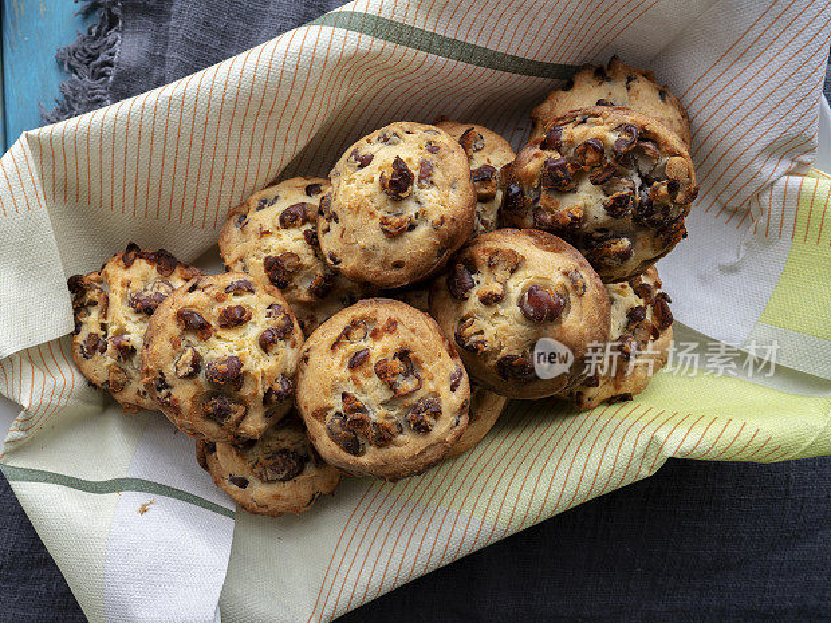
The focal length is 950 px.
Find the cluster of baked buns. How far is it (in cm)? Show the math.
Location: (406, 296)
Endpoints: (122, 403), (690, 184)
Size in the image = sqrt((690 - 122)^2 + (403 - 184)^2) = 609 px
True size ≈ 17.5 cm
Depth = focal length * true size / size in the image = 950 * 17.5 / 609 = 27.3 cm
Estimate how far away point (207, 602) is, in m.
0.295
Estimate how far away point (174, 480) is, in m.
0.316
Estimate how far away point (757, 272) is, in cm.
31.9
